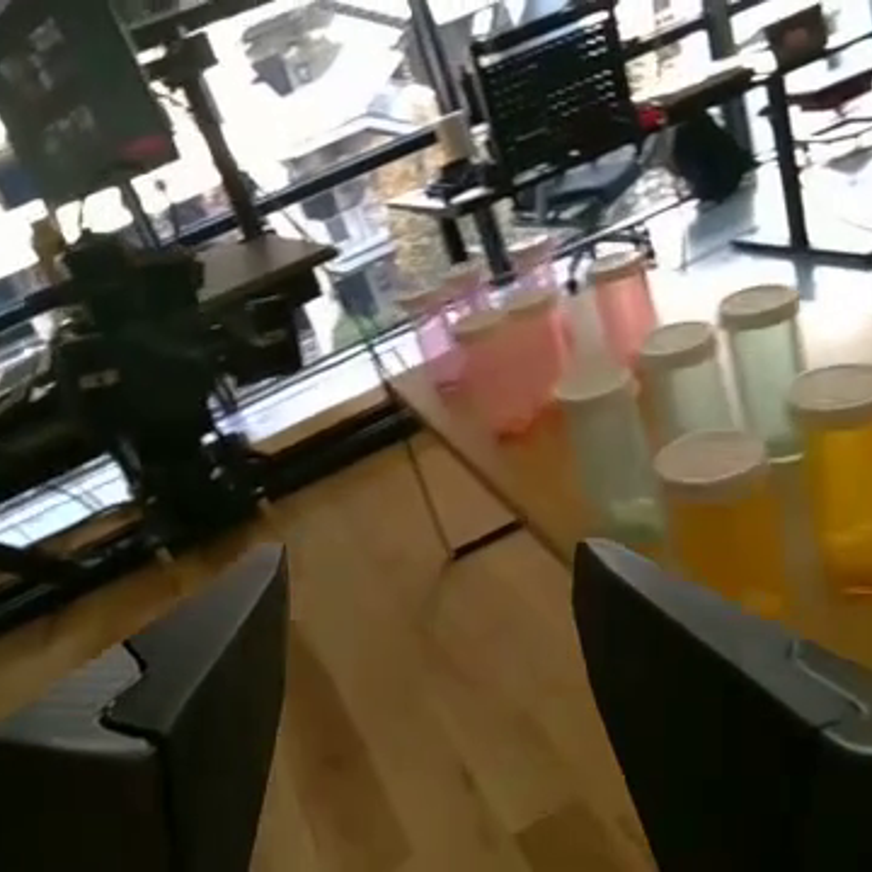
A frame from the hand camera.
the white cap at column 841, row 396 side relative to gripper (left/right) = Right.
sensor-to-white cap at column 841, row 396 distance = 22.9 cm.
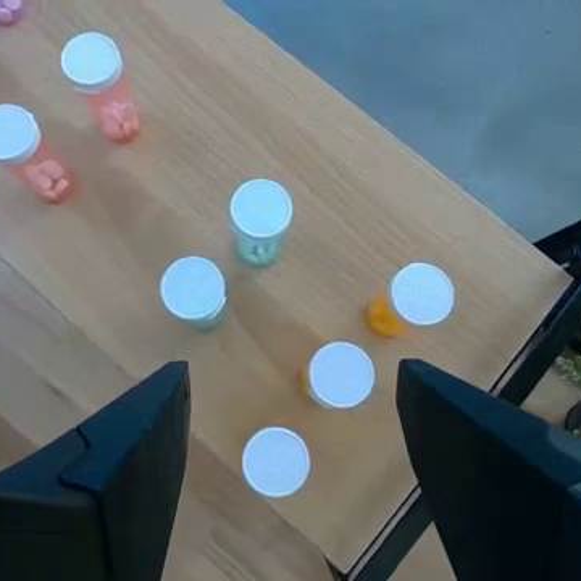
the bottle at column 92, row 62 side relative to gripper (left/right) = Left.
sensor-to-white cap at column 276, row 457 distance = 20.3 cm.
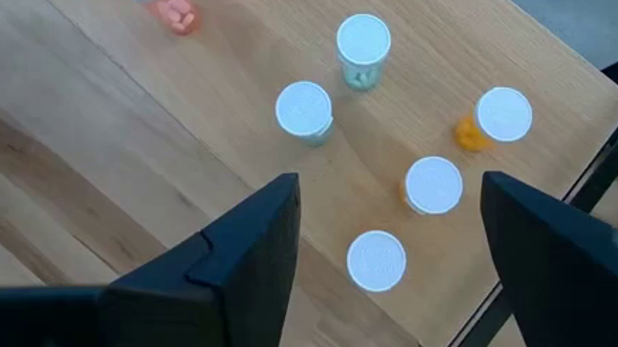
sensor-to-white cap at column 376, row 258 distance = 20.4 cm.
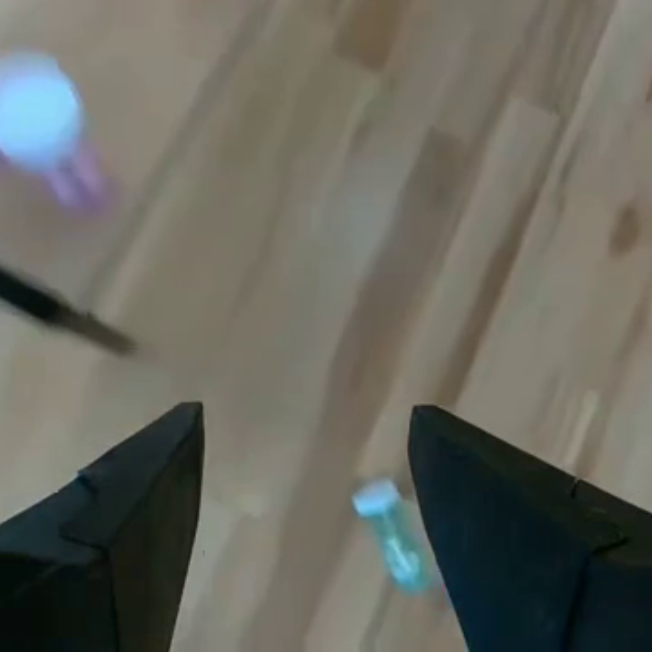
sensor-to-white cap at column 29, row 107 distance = 16.0 cm.
